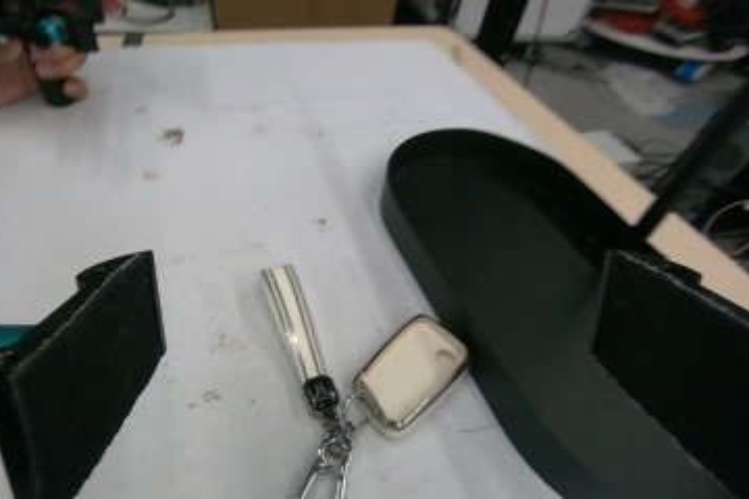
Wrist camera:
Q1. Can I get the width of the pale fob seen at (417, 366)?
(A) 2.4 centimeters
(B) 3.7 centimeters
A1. (B)

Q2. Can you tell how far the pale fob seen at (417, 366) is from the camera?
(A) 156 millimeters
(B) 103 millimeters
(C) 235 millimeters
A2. (C)

